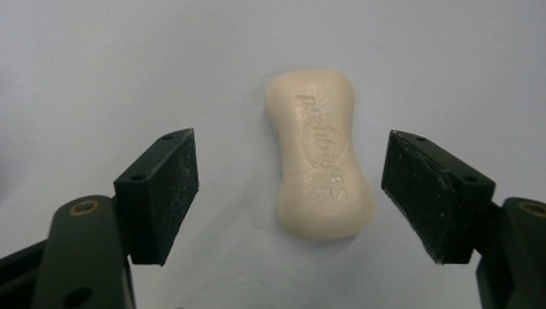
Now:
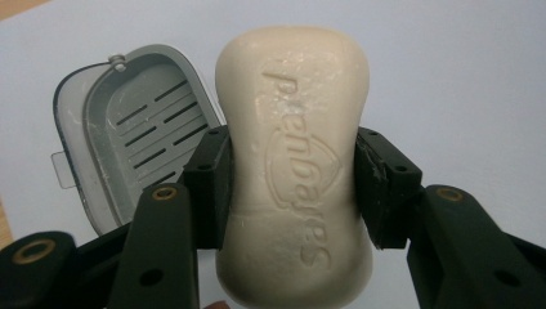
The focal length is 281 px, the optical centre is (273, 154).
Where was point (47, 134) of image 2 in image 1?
out of view
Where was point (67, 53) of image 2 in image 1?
out of view
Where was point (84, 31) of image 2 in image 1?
out of view
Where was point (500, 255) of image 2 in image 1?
on the gripper
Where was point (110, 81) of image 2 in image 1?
out of view
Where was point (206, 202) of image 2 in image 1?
on the gripper
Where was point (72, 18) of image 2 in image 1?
out of view
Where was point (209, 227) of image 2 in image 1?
on the gripper
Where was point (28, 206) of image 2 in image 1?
out of view
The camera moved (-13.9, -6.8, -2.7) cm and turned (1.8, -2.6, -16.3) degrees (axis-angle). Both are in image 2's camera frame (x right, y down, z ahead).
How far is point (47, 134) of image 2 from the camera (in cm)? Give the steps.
In image 1: out of view, so can't triangulate
Depth: about 20.8 cm
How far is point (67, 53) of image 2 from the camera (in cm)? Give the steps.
In image 1: out of view, so can't triangulate
Depth: about 22.1 cm
